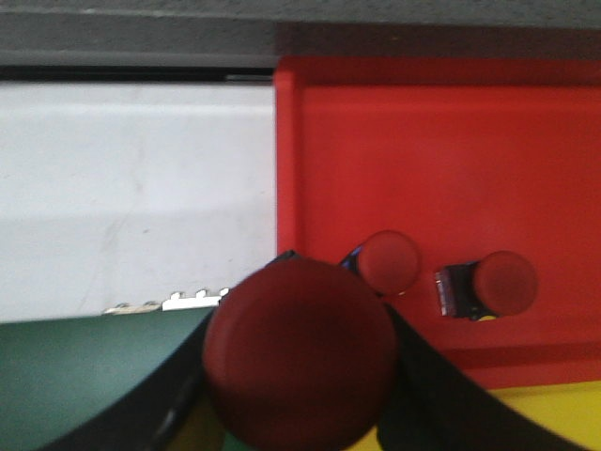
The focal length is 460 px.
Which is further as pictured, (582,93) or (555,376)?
(582,93)

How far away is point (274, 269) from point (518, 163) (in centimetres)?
34.5

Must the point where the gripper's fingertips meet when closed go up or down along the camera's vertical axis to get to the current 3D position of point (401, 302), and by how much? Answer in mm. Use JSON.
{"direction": "down", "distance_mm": 32}

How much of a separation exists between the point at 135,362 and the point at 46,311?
0.306 feet

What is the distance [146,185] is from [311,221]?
0.417ft

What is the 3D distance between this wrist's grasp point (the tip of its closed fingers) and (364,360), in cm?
3.7

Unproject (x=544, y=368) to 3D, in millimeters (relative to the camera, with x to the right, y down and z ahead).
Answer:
(164, 103, 311)

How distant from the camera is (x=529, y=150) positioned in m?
0.38

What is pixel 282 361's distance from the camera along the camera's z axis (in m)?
0.08

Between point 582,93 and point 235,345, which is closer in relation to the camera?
point 235,345

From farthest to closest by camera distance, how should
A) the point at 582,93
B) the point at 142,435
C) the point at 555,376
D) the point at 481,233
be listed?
the point at 582,93, the point at 481,233, the point at 555,376, the point at 142,435

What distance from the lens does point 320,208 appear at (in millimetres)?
354

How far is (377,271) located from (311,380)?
197 mm

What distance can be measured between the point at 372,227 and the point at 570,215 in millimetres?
161

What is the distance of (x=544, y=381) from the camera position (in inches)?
12.08

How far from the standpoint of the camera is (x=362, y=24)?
0.958ft

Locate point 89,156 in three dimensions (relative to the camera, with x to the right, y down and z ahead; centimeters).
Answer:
(-15.7, -4.4, 35.2)

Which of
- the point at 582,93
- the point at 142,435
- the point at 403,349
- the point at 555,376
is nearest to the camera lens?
the point at 142,435

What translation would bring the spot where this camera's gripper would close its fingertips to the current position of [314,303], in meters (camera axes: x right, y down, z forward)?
(0.000, -0.016, -0.033)

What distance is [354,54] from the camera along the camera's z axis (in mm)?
323

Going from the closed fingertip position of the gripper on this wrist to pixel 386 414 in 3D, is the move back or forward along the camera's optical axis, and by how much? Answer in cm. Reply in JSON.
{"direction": "back", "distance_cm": 2.2}

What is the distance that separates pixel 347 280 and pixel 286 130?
258 mm

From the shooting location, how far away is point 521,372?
1.013ft

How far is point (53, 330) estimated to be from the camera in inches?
10.56

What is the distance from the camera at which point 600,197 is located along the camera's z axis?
0.38 metres

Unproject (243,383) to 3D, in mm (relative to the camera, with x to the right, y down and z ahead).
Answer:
(-9, 29, 79)

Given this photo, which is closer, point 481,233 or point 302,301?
point 302,301
